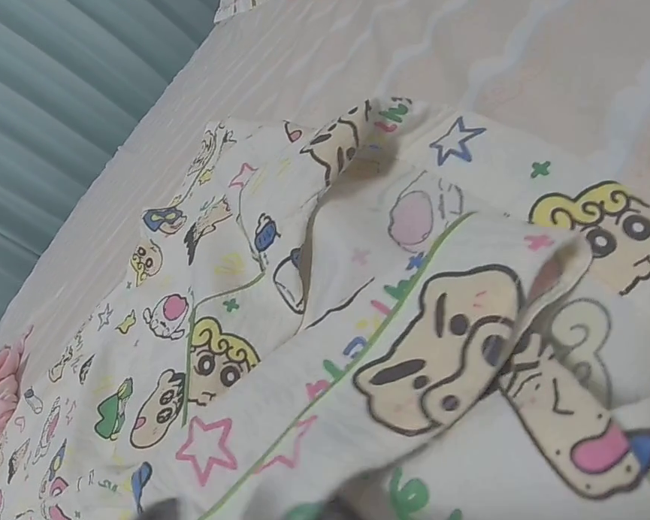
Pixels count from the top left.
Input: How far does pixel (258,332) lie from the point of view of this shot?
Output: Approx. 0.174 m
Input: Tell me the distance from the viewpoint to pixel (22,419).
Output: Approx. 0.337 m
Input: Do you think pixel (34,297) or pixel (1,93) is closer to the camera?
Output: Pixel (34,297)
